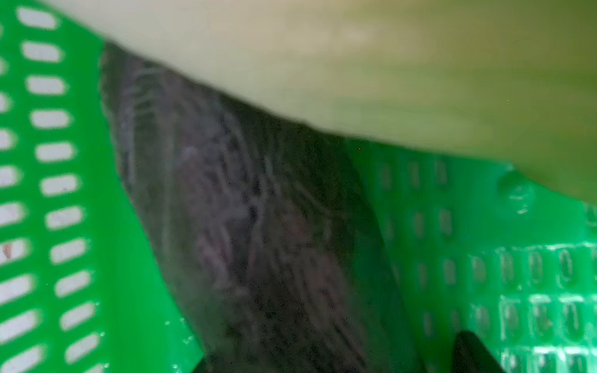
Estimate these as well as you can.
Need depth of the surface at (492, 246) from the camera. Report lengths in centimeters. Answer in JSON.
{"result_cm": 9.5}

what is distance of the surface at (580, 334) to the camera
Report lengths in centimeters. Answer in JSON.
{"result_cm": 9.2}

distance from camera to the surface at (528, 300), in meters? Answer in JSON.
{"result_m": 0.094}

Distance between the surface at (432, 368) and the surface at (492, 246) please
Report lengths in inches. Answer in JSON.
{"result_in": 1.3}

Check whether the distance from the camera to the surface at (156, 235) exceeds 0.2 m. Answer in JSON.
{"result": false}

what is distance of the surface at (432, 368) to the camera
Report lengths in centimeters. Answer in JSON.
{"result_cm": 10.2}

